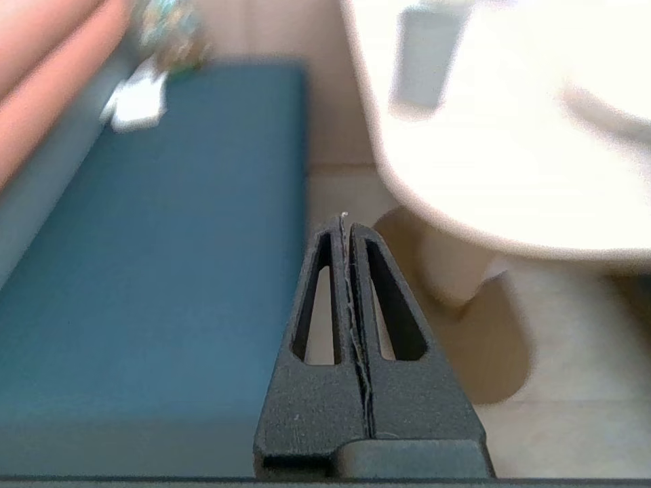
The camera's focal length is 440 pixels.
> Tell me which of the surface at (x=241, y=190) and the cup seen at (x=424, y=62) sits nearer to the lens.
cup seen at (x=424, y=62)
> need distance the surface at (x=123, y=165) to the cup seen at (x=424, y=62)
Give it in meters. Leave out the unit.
0.707
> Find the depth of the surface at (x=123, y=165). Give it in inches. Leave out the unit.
37.4
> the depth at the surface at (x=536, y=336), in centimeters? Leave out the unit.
122.8
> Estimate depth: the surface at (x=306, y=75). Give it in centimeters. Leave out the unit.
136.2
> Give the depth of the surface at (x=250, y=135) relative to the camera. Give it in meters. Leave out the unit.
1.046
